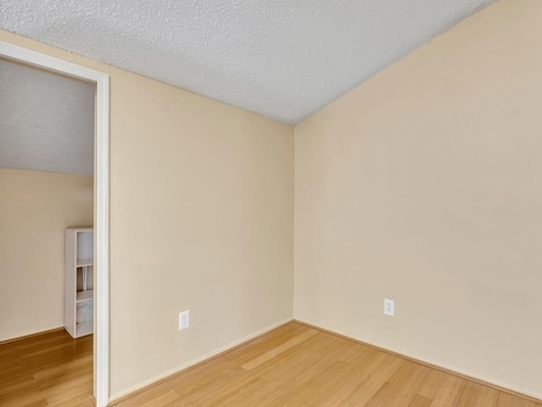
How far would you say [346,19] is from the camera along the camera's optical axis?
1679 mm

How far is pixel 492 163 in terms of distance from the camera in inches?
68.2

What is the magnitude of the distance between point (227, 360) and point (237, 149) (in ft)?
5.07

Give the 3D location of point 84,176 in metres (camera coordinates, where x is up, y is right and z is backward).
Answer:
(0.25, -1.72, -2.99)

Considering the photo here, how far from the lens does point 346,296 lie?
95.5 inches

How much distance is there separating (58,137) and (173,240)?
119 cm

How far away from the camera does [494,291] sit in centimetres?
170

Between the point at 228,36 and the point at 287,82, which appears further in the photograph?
the point at 287,82

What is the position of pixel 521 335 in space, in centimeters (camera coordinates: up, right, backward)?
(-76, 146, -161)

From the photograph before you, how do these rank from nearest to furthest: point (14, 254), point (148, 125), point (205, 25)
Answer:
point (205, 25), point (148, 125), point (14, 254)

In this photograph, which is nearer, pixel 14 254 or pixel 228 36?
pixel 228 36

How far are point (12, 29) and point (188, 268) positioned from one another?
57.6 inches

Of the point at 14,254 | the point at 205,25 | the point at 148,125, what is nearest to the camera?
the point at 205,25

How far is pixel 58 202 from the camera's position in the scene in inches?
113

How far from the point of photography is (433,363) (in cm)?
193

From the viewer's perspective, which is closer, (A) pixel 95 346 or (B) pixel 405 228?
(A) pixel 95 346

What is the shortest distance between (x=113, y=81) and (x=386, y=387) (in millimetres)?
2361

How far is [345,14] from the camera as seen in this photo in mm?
1644

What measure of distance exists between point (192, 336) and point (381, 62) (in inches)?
92.2

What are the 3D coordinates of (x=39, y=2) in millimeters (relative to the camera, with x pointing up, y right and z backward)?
(801, -919, -1316)

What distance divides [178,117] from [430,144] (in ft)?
5.54

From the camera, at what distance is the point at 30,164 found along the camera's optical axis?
2.59 metres

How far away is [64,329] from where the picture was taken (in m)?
2.85
